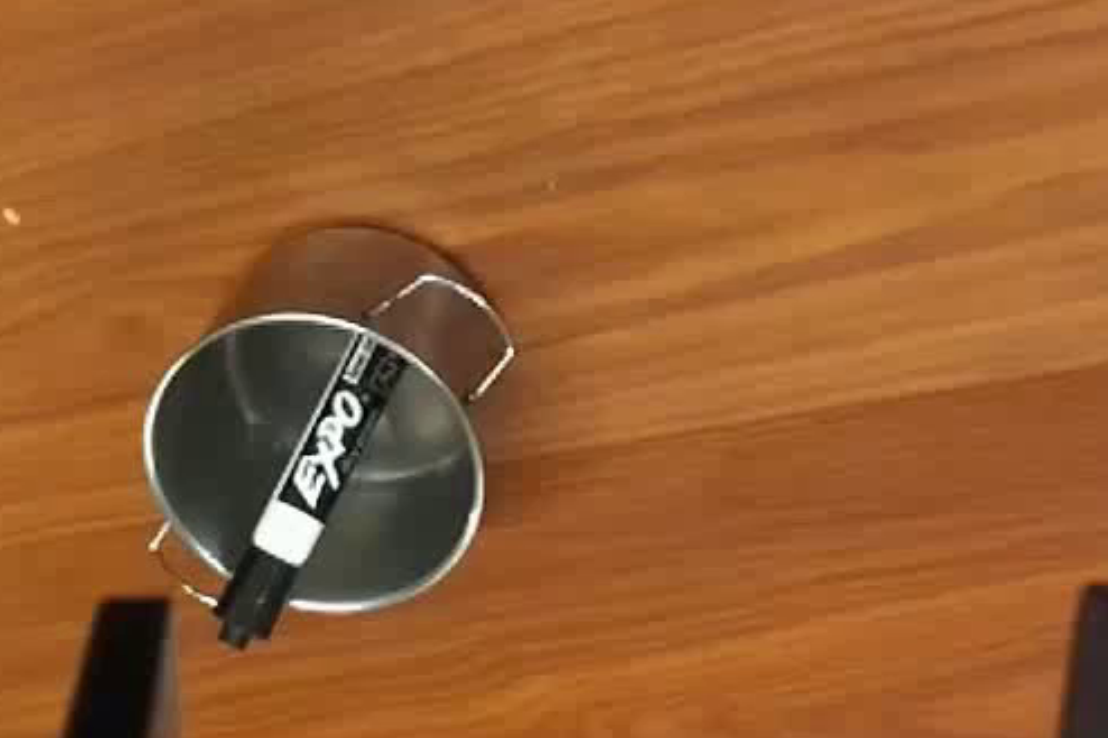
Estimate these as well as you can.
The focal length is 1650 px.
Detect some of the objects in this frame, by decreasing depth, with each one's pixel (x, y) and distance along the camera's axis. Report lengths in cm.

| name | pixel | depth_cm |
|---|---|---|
| silver metal pot | [220, 425] | 50.6 |
| black expo marker | [344, 420] | 46.8 |

